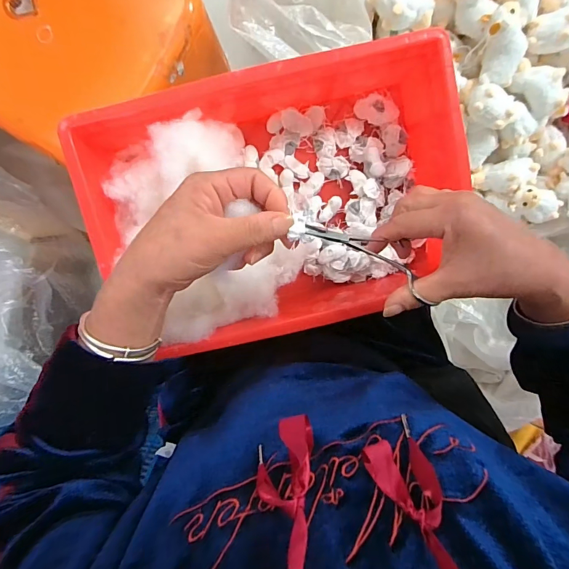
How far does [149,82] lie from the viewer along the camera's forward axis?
0.53 m

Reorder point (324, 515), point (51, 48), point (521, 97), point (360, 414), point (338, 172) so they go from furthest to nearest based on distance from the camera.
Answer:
point (521, 97), point (51, 48), point (338, 172), point (360, 414), point (324, 515)

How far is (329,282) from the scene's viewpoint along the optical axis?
1.494ft

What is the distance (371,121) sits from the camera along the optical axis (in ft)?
1.38

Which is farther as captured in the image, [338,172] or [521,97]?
[521,97]

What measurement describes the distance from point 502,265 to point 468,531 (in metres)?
0.18

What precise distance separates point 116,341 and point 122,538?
13.2 cm

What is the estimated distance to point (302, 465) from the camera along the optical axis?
224 mm

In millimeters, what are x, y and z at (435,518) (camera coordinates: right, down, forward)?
(88, 137, 216)

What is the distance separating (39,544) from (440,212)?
371mm

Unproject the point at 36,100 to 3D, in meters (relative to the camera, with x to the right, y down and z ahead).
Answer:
(-0.372, -0.277, 0.556)

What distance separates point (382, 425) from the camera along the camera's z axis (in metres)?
0.28

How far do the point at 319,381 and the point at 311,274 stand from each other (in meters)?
0.13

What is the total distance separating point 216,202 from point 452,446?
9.61 inches

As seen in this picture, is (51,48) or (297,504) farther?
(51,48)

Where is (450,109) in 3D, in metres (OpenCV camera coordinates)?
(0.156, -0.164, 0.347)

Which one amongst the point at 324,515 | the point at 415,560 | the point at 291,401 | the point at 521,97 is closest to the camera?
the point at 415,560

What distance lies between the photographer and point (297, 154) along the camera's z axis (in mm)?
430

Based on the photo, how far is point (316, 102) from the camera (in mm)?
419

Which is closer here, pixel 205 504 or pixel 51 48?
pixel 205 504

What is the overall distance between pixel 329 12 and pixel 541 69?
0.41 meters

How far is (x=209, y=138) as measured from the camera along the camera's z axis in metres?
0.35

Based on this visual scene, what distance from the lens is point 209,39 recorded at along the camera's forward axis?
57.3 cm
